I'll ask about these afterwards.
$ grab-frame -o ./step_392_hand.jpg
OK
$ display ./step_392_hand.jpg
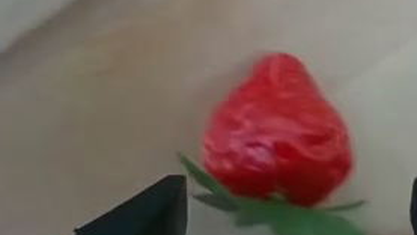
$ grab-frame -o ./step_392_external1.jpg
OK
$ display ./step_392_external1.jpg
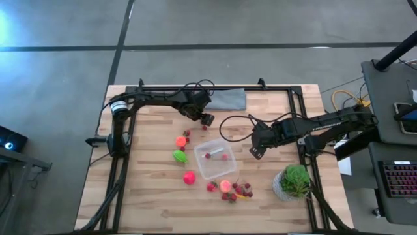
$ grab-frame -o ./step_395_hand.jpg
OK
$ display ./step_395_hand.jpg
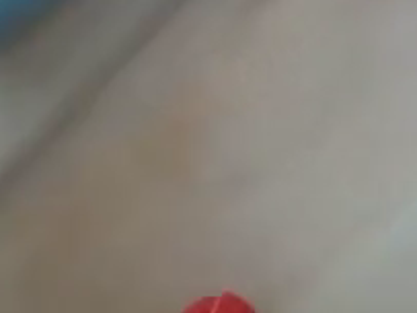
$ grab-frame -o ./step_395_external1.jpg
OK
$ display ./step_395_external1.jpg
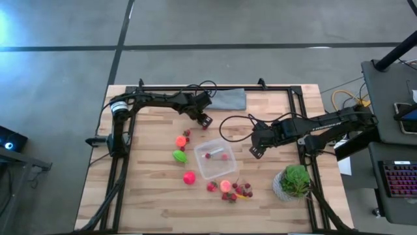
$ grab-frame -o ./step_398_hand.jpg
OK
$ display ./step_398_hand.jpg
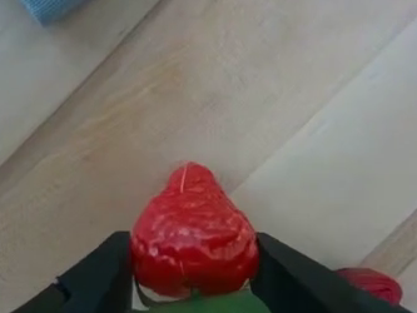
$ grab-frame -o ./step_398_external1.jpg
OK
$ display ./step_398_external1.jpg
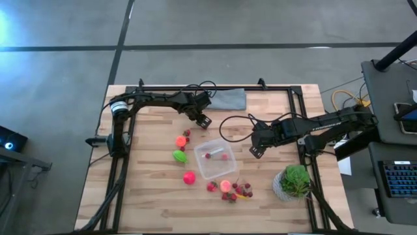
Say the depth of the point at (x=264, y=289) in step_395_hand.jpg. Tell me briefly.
Roughly 120 millimeters from the viewpoint.
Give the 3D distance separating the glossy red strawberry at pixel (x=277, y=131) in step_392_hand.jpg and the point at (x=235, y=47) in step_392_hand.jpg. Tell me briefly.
28 millimeters or so.
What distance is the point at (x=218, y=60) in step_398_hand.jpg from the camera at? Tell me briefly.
Looks like 119 millimeters.
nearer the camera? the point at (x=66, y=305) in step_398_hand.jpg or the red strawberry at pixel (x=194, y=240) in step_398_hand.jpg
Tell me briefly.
The point at (x=66, y=305) in step_398_hand.jpg sits closer.
